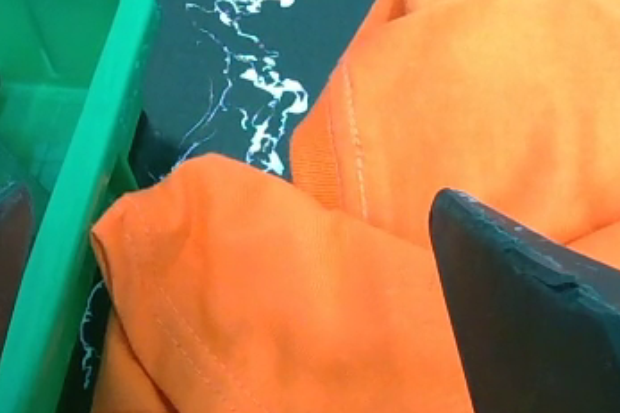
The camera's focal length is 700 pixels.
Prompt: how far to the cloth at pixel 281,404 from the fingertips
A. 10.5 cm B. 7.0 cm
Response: B. 7.0 cm

